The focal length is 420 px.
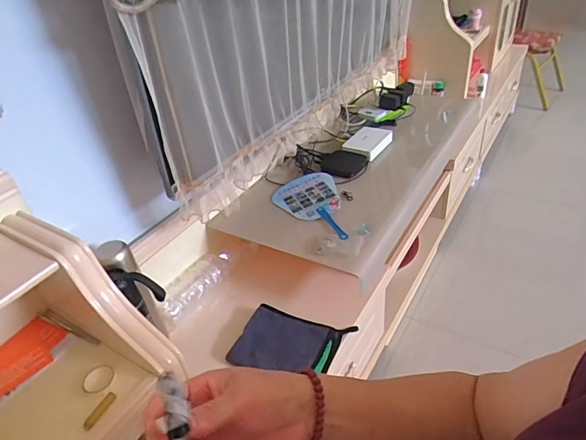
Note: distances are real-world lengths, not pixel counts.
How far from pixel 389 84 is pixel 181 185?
0.82 metres

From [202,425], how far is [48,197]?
594mm

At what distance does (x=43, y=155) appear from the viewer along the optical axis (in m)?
0.68

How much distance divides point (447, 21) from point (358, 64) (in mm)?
456

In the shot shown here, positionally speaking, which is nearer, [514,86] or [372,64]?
[372,64]

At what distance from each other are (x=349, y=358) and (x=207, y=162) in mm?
523

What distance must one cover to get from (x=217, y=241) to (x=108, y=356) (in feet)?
1.33

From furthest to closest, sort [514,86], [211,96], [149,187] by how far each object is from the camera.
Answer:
1. [514,86]
2. [149,187]
3. [211,96]

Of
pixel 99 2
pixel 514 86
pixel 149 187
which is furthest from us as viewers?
pixel 514 86

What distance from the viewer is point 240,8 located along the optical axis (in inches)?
27.88

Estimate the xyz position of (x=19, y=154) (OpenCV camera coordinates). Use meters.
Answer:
(-0.427, -0.102, 0.659)

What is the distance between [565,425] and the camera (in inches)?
9.94

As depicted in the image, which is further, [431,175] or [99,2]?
[431,175]

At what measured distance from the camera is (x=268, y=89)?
86.0 centimetres

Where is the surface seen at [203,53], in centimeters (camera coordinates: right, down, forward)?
(-14.4, -26.9, 68.4)

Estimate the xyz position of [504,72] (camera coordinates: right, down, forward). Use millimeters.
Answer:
(852, -597, 1706)

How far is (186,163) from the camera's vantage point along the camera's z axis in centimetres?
72.5

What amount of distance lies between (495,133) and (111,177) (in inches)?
56.53

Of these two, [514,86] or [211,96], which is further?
[514,86]

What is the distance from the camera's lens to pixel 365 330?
3.193ft

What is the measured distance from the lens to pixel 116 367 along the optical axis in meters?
0.59

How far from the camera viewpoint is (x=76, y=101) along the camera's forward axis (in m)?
0.68

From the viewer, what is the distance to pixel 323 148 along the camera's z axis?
1210 millimetres
